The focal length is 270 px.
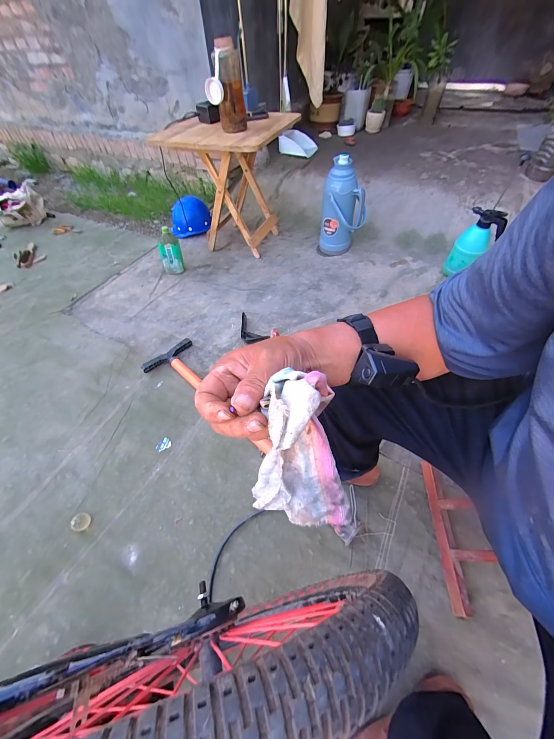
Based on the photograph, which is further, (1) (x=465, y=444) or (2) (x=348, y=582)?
(2) (x=348, y=582)

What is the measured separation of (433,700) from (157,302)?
1.398 metres

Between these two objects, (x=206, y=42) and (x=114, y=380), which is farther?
(x=206, y=42)

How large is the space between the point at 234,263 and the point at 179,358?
2.110 feet

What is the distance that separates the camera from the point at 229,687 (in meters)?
0.163

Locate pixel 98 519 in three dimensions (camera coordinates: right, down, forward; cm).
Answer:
(-45.9, 38.5, 69.7)

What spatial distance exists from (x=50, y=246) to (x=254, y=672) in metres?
2.073

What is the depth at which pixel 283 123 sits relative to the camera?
1.085 m

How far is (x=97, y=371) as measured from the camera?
0.999m

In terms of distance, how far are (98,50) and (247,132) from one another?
57.90 inches

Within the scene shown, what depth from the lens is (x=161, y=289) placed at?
1.288m

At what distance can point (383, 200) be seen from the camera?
1533 millimetres

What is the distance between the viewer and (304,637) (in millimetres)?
193

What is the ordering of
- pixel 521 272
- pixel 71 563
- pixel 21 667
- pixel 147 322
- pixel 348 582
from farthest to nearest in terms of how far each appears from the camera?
pixel 147 322 > pixel 71 563 > pixel 21 667 > pixel 348 582 > pixel 521 272

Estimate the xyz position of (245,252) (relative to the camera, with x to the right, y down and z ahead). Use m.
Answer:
(-0.167, -0.621, 1.446)

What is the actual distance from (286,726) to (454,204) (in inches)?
74.37

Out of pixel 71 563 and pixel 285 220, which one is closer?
pixel 71 563

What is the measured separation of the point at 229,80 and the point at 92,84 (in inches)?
58.35

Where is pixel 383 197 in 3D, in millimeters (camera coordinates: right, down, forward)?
(600, -970, 1538)

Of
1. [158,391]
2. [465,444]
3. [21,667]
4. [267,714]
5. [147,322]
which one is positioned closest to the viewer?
[267,714]

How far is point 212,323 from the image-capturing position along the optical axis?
1.132m

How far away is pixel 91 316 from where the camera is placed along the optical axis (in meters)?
1.190

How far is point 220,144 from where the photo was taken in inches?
40.45
